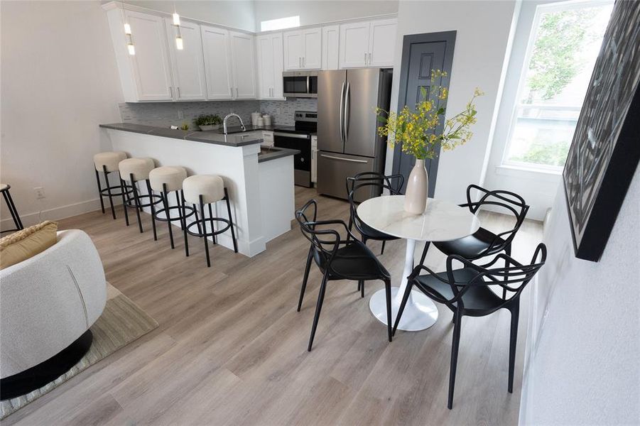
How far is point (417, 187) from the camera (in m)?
2.084
